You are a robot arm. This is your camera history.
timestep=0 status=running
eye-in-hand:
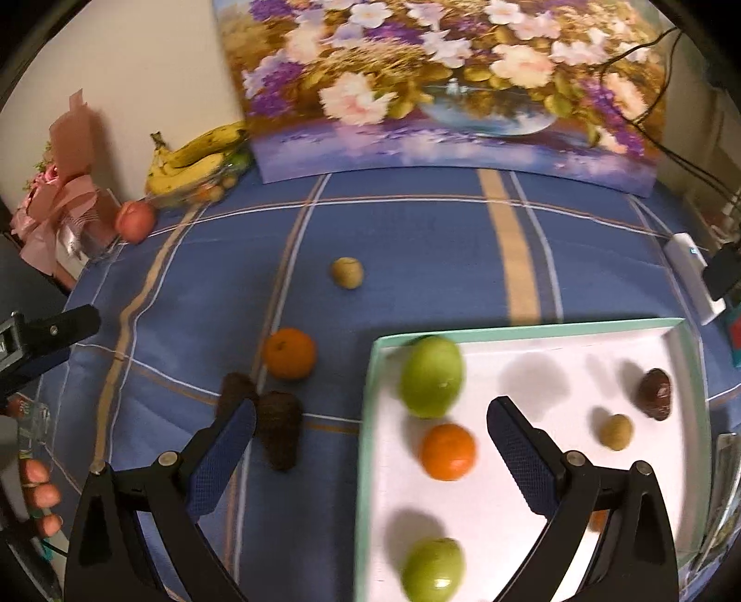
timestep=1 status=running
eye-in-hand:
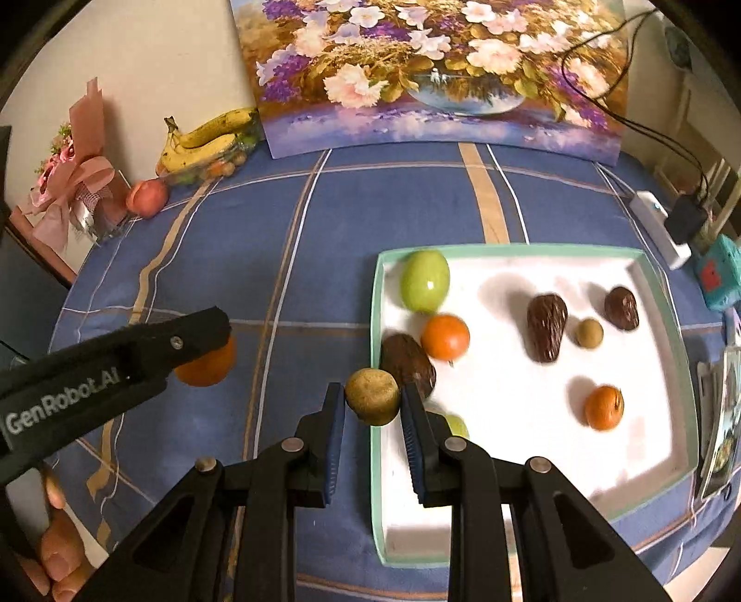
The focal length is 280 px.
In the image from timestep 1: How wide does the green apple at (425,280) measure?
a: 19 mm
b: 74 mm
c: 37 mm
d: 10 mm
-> c: 37 mm
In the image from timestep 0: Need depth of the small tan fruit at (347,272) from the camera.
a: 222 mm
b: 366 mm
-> a: 222 mm
